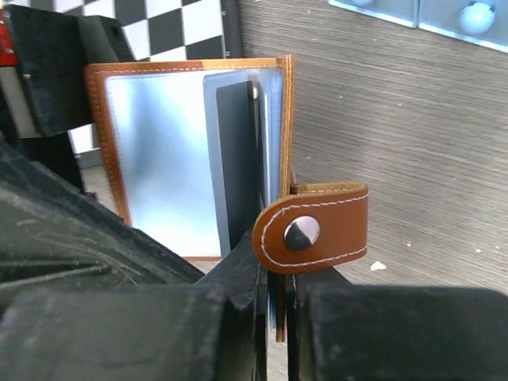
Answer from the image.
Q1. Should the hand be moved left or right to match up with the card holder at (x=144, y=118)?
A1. Left.

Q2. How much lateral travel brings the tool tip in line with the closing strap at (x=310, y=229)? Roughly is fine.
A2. Right 1 centimetre.

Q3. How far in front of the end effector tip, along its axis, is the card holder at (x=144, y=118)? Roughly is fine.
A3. ~4 centimetres.

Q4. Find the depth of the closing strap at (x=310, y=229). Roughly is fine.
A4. ~9 centimetres.

